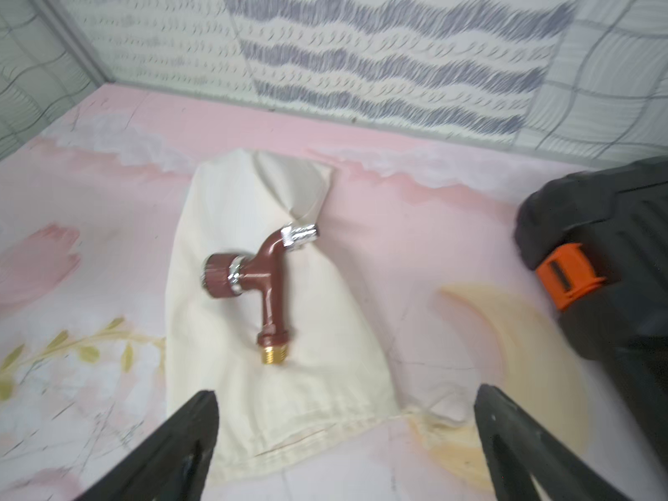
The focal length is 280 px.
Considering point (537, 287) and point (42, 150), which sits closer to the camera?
point (537, 287)

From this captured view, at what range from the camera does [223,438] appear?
0.238 meters

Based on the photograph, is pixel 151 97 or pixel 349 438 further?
pixel 151 97

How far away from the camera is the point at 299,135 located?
42.4cm

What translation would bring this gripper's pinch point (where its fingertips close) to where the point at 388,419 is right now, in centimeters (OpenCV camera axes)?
(4.0, 7.8, 13.1)

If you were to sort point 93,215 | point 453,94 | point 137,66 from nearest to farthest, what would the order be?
1. point 453,94
2. point 93,215
3. point 137,66

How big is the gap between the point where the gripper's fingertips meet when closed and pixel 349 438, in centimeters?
15.7

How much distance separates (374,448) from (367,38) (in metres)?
0.415

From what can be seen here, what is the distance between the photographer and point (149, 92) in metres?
0.544

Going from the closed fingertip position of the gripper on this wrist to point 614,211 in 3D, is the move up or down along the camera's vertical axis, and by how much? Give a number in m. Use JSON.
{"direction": "up", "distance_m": 0.076}

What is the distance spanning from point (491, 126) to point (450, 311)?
26.1 cm

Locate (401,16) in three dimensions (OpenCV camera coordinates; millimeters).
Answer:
(78, -252, 315)

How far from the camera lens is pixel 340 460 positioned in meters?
0.218

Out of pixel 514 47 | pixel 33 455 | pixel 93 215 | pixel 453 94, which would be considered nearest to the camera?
pixel 33 455

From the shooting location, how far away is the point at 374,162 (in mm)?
375

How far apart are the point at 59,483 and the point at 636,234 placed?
476 millimetres

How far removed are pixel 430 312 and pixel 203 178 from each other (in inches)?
10.18

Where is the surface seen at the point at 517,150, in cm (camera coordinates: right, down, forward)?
(24.7, -12.5, 36.4)

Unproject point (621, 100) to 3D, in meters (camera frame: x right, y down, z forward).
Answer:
(0.318, -0.154, 0.294)

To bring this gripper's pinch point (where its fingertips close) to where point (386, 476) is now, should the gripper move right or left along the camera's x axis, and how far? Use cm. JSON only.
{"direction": "right", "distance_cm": 3.5}

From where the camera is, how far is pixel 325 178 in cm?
34.5

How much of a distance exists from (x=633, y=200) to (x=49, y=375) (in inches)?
21.02

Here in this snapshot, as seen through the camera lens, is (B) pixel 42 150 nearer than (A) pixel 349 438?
No

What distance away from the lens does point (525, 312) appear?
0.831ft

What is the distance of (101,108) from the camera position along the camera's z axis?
53.6 centimetres

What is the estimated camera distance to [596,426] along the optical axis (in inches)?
8.09

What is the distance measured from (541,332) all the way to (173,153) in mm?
519
